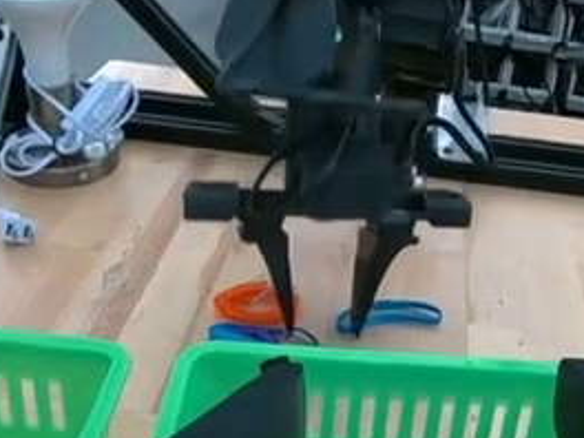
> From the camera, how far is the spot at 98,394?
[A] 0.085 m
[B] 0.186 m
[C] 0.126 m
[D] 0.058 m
B
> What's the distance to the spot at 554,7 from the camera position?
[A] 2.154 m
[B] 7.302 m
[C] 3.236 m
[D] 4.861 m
A
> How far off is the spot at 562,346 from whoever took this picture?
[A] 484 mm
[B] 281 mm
A
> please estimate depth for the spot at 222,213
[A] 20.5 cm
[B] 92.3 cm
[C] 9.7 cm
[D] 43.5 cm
D
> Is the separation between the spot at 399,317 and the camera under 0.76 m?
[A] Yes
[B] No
A
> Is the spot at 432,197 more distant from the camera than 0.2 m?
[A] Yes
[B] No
A
